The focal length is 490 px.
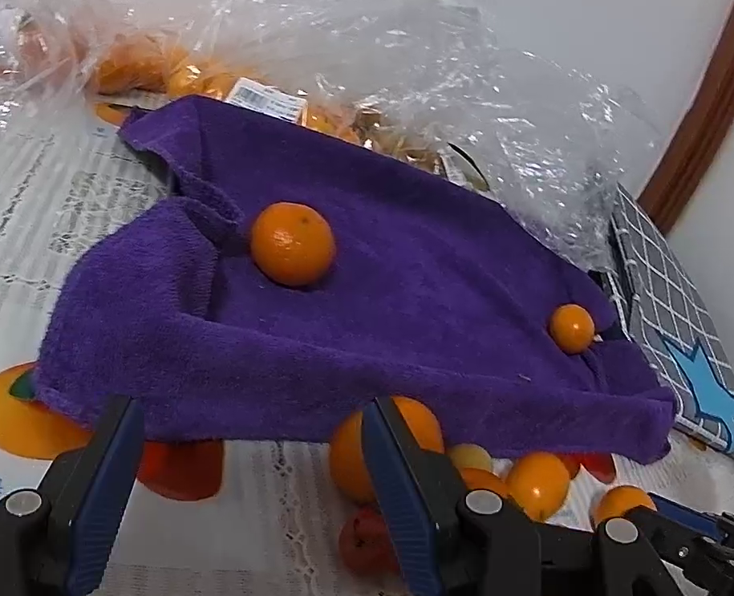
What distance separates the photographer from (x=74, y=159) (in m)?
0.233

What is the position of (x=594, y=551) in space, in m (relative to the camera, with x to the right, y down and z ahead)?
(0.044, 0.045, 0.075)

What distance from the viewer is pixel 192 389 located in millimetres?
145

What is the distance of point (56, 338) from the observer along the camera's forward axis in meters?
0.132

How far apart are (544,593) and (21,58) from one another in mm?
329

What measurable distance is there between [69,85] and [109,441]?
0.270 meters

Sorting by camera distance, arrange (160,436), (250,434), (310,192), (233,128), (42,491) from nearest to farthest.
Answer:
1. (42,491)
2. (160,436)
3. (250,434)
4. (233,128)
5. (310,192)

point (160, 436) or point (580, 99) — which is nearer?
point (160, 436)

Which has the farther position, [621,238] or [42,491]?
[621,238]

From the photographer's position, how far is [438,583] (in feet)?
0.234

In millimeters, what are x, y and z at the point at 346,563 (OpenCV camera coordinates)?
(-3, 87, 146)

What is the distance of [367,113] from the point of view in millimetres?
424

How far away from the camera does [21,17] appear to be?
0.677ft

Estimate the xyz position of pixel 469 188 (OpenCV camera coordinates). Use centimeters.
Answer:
(9.0, -9.1, 41.0)

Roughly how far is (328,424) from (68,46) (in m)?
0.274

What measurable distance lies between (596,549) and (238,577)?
0.102 meters

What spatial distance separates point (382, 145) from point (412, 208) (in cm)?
7.7

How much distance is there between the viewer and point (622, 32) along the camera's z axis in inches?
20.86

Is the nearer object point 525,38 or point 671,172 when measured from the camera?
point 525,38

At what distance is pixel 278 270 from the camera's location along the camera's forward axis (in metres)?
0.223

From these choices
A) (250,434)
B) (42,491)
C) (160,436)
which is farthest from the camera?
(250,434)

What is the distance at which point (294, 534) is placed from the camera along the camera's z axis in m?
0.148

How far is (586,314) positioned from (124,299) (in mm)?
304
